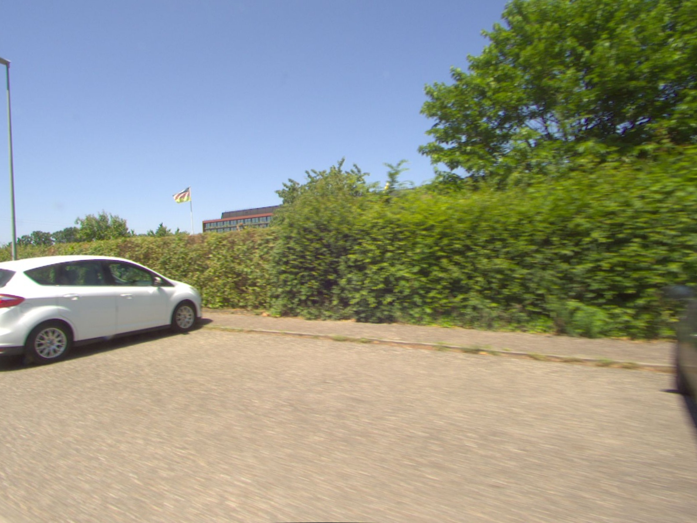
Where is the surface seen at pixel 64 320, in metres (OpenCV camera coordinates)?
(-4.59, 0.92, 6.63)

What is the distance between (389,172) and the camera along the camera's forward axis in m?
9.37

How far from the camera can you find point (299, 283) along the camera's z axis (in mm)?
9678

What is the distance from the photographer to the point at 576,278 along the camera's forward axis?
709cm

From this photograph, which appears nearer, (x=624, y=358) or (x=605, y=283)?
(x=624, y=358)

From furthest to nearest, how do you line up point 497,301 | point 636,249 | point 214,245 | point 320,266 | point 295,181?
point 295,181 > point 214,245 > point 320,266 > point 497,301 > point 636,249

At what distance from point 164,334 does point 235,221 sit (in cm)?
736

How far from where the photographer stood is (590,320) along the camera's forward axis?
6.70 meters

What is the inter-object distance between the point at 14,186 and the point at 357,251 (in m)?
13.5

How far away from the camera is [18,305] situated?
5.94 metres

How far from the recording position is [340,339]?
7.28 metres

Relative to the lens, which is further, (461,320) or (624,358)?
(461,320)

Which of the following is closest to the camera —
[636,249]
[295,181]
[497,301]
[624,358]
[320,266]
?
[624,358]

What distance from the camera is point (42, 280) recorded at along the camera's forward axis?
6480 mm

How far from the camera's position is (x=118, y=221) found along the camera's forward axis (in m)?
18.1

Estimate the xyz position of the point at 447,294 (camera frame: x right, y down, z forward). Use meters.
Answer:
(1.83, 0.60, 8.13)

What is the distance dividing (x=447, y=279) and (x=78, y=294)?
635 centimetres

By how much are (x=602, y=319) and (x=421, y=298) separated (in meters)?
2.93

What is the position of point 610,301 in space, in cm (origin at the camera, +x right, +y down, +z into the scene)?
(404, 60, 689)

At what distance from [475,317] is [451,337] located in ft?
3.39

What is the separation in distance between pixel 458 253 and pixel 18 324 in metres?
7.20

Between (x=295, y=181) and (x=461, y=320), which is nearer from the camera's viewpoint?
(x=461, y=320)

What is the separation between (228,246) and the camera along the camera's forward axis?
10.8 metres
